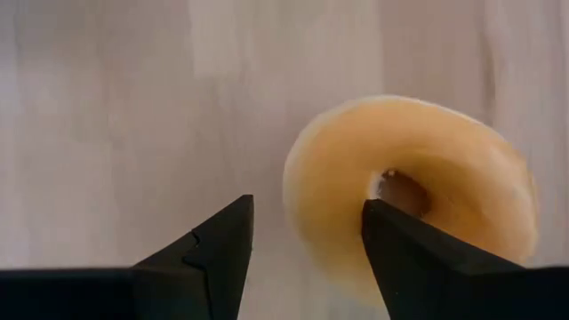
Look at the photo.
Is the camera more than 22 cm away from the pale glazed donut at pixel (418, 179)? No.
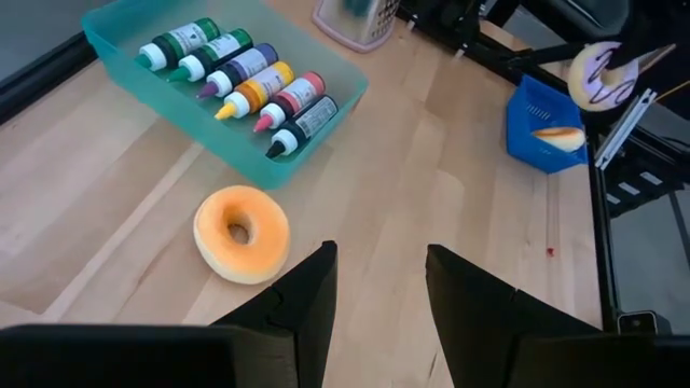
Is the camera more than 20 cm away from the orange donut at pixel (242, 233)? Yes.
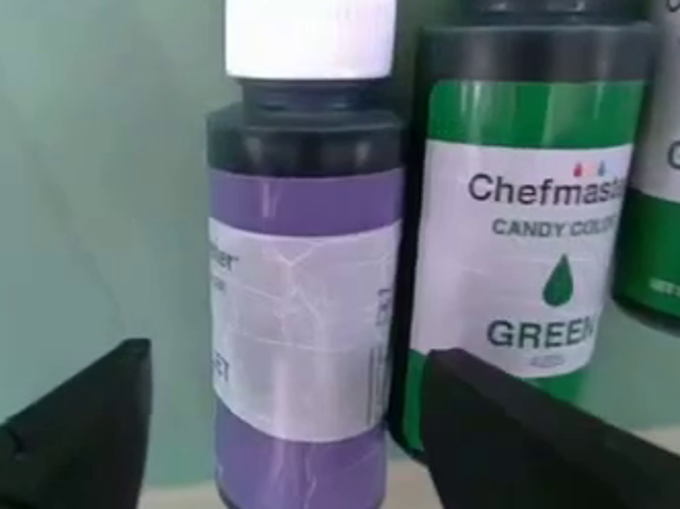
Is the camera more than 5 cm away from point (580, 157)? Yes.
